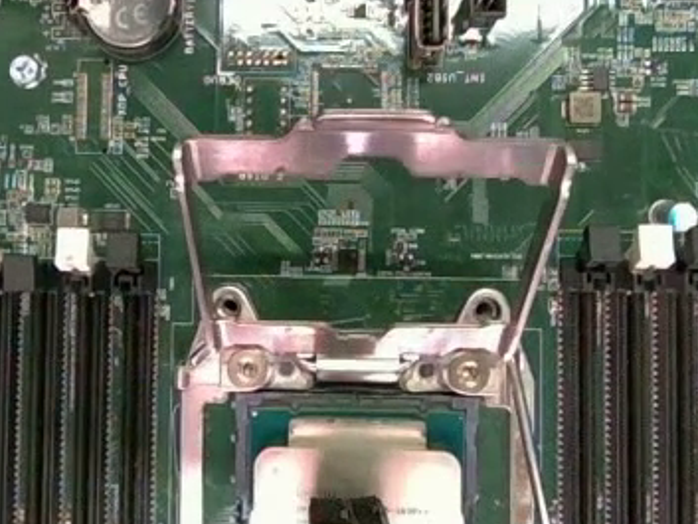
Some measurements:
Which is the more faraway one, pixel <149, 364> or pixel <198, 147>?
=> Pixel <149, 364>
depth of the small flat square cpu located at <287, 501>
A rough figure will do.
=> Around 16 cm
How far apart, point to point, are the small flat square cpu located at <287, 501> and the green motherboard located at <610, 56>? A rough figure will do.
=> Around 12 cm
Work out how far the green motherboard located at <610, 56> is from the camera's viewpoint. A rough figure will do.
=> Around 17 cm
